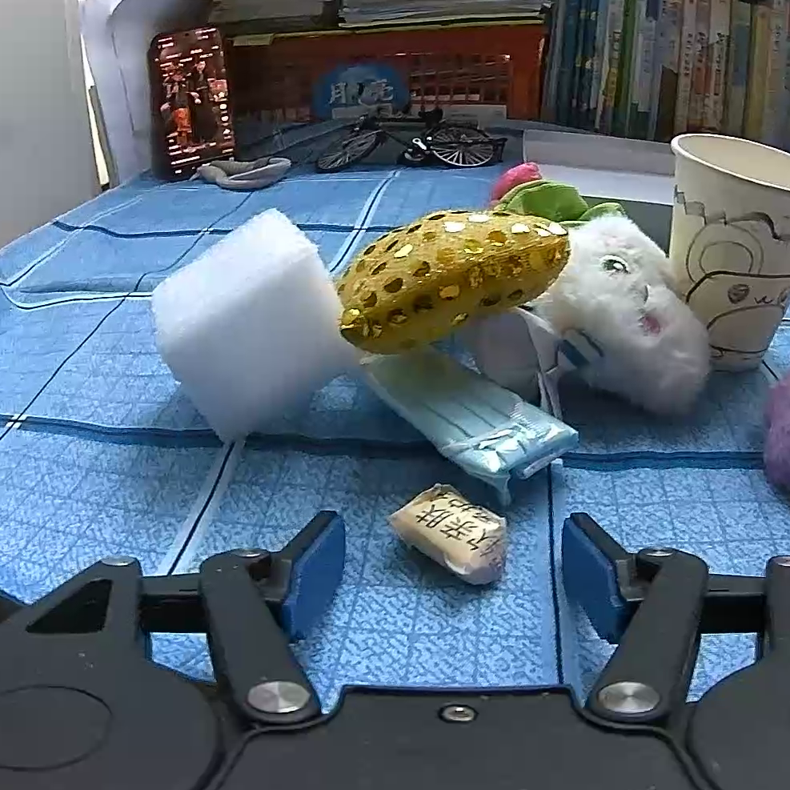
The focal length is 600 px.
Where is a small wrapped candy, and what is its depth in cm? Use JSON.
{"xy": [452, 544], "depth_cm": 15.1}
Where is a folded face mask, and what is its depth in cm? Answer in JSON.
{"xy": [484, 428], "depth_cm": 18.0}
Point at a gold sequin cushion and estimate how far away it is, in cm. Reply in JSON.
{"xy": [454, 280], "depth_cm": 17.5}
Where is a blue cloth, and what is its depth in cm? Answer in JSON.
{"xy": [62, 388], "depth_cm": 22.3}
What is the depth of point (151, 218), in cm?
40.4
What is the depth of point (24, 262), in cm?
32.5
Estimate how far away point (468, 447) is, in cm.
17.3
